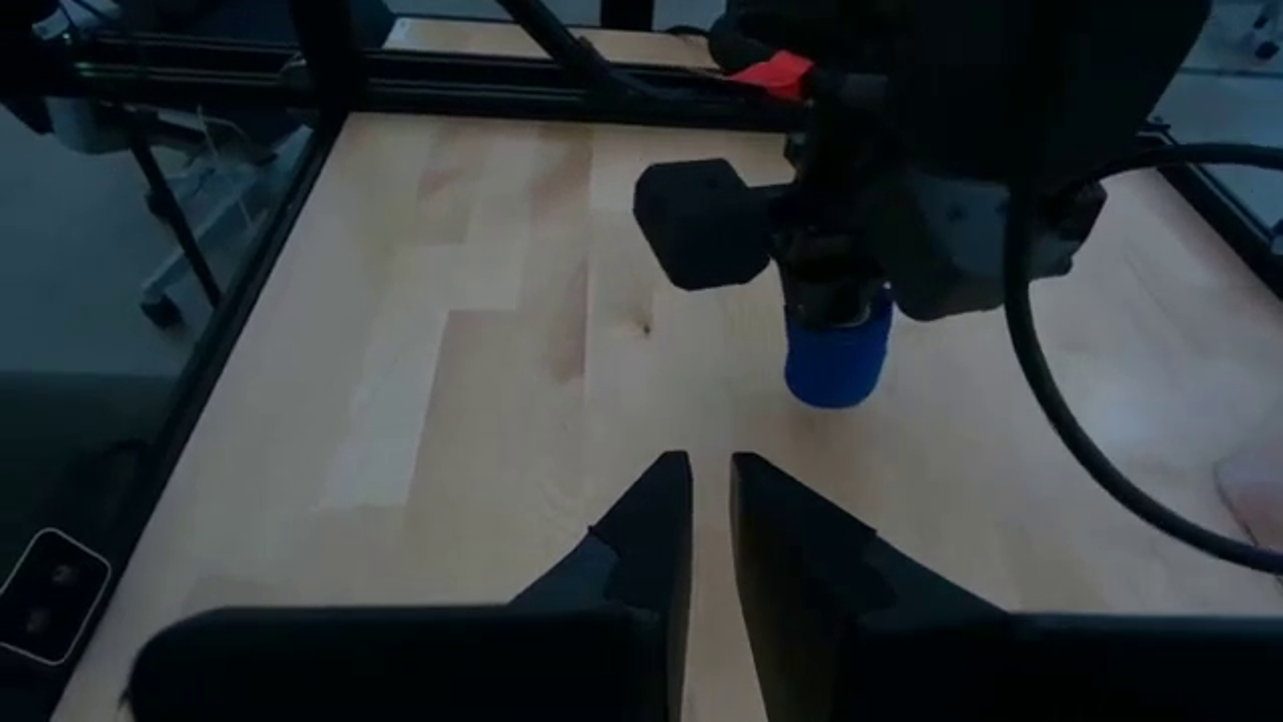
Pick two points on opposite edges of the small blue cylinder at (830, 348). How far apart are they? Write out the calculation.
Real size ≈ 4.7 cm
Edge pixels: (788, 348), (887, 348)
Size in the image = 887 - 788 = 99 px
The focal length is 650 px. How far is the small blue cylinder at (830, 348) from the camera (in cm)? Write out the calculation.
Distance = focal length × real size / size in the image = 650 × 4.7 / 99 = 30.9 cm
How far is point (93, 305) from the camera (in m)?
1.335
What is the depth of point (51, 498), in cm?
26.3
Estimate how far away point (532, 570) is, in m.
0.304
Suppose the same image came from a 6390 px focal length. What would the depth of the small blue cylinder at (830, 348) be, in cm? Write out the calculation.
Distance = focal length × real size / size in the image = 6390 × 4.7 / 99 = 303.4 cm
